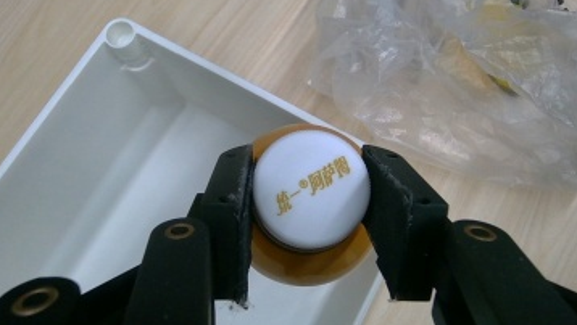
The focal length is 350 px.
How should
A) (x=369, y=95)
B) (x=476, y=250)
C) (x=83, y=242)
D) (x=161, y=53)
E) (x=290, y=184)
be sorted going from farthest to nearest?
(x=83, y=242), (x=369, y=95), (x=161, y=53), (x=290, y=184), (x=476, y=250)

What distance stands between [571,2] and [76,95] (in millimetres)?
373

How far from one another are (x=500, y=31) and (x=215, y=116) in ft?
0.603

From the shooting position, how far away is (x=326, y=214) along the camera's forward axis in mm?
91

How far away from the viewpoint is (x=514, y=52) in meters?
0.184

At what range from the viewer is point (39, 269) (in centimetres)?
23.5

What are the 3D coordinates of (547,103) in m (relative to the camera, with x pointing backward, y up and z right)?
(-0.190, 0.032, 0.139)

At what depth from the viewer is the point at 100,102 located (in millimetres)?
212

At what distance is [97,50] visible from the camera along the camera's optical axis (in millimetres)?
191

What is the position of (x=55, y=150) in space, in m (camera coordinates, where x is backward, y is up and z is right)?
(-0.198, 0.007, -0.136)

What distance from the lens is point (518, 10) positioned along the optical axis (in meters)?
0.160

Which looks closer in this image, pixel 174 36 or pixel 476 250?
pixel 476 250

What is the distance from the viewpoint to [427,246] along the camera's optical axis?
0.076 meters

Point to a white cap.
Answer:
(310, 187)

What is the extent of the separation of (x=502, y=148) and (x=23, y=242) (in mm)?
329

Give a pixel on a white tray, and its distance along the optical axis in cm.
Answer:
(81, 160), 22.2 cm

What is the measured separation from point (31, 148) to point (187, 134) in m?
0.101

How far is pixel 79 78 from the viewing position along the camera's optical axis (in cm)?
18.9

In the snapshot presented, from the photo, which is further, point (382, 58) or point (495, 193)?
point (495, 193)
